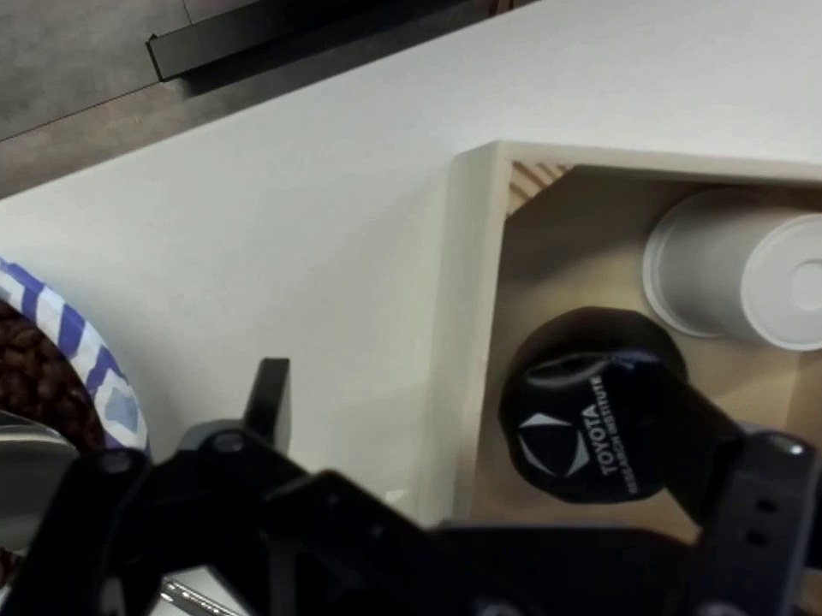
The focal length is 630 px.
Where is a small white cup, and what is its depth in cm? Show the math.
Location: (771, 273)
Edges: (753, 342), (773, 207)
Span in pixels = √((773 − 753)² + (342 − 207)²) = 136 px
Actual span ≈ 3.7 cm
Depth = focal length × actual span / span in pixels = 630 × 3.7 / 136 = 17.1 cm
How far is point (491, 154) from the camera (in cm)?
15.5
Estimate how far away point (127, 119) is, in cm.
106.8
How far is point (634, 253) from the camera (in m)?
0.212
